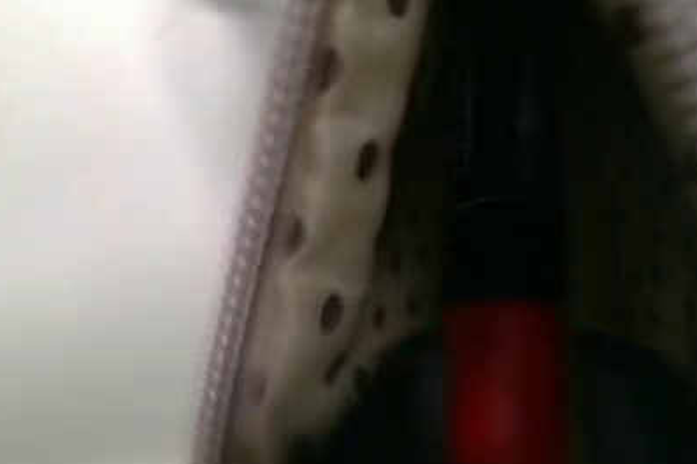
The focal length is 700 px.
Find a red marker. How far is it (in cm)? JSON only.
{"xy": [497, 454], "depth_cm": 8.9}
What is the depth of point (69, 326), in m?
0.12
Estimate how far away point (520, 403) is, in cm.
9.0
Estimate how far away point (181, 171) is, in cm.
13.1
